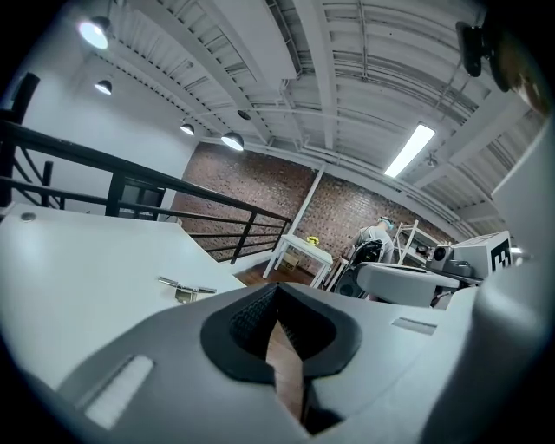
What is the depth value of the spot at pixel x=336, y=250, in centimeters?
265.8

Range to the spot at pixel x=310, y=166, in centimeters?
303.5

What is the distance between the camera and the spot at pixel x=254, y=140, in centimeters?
384.1

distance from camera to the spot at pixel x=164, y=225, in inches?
21.5

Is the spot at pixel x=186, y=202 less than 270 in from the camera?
Yep

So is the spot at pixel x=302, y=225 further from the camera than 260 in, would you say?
Nope

